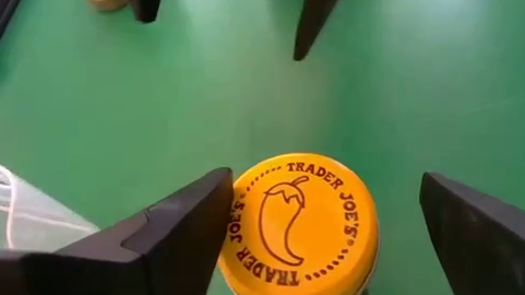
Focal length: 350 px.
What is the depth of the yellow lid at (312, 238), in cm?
9.7
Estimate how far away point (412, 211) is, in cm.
19.7
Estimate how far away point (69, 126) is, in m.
0.263
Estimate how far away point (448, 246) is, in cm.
9.0
